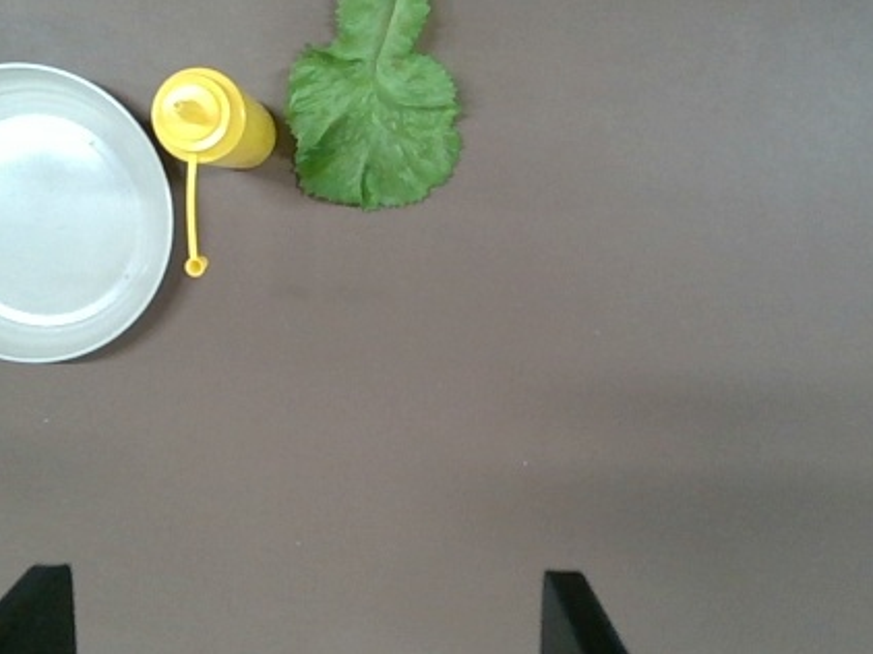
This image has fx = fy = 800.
### Suppose the frame gets spun around a half turn. Would the yellow mustard bottle at (207, 123) then be to the left or right of the leaf?
right

### If an outpainting tool extended the scene outward past the yellow mustard bottle at (207, 123), away from the leaf, which border would grow, right or left?
left

